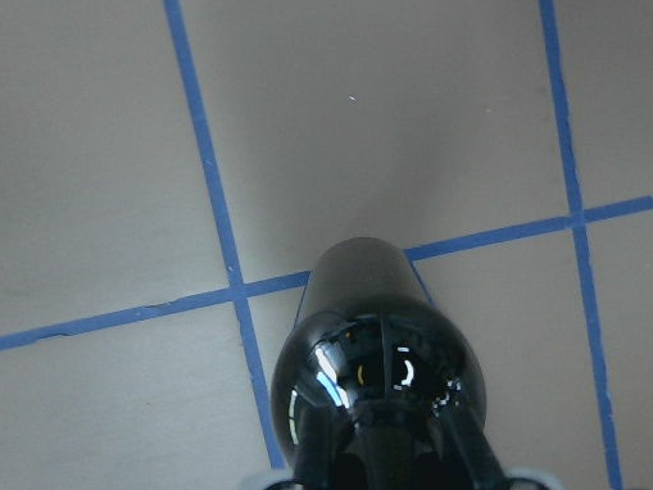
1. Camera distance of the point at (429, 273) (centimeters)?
41.5
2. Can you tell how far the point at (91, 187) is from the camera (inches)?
15.9
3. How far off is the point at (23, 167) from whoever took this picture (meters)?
0.401
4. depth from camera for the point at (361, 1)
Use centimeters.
38.7
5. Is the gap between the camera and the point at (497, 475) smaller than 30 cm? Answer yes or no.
Yes
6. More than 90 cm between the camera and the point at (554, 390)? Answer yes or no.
No
